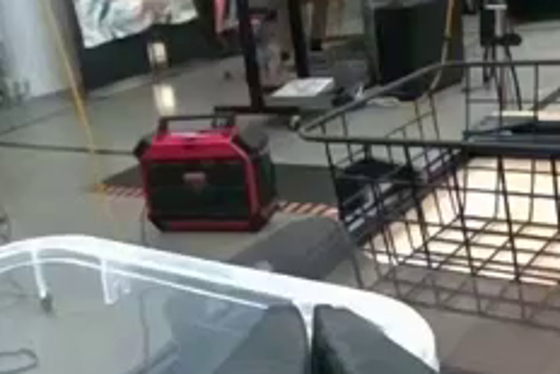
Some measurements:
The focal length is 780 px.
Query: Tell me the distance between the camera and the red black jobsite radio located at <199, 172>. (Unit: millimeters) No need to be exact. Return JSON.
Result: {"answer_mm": 2977}
